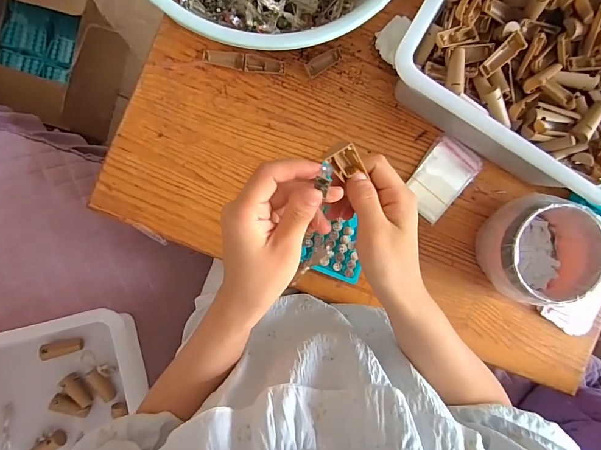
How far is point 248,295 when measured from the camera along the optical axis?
251mm

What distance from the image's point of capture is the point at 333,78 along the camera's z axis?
1.506 feet

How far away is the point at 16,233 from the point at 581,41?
75.2 cm

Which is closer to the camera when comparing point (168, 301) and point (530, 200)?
point (530, 200)

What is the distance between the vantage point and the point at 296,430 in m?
0.248

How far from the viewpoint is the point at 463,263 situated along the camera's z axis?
0.472 m

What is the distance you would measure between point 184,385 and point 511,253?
0.358 meters

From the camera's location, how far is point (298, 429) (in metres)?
0.248

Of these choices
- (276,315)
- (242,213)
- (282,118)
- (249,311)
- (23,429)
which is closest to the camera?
(242,213)

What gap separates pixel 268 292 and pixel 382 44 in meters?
0.351

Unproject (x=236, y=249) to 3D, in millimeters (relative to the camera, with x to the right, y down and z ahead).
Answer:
(-42, 17, 241)

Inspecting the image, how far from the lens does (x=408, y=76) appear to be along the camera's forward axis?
0.355m

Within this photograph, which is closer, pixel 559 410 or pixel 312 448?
pixel 312 448

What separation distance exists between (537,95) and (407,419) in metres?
0.367

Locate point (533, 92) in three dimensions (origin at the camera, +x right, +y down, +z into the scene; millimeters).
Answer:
(260, -148, 386)

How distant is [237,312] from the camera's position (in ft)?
0.854

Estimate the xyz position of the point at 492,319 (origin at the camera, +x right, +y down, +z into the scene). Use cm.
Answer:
(26.2, 12.9, 47.5)

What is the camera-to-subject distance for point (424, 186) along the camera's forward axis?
1.519 feet

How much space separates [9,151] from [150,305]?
30.2 cm

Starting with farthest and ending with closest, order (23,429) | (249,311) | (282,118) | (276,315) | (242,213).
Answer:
(23,429), (282,118), (276,315), (249,311), (242,213)

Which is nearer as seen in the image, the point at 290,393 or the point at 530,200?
the point at 290,393

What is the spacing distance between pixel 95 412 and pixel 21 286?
207mm

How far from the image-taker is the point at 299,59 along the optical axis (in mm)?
456
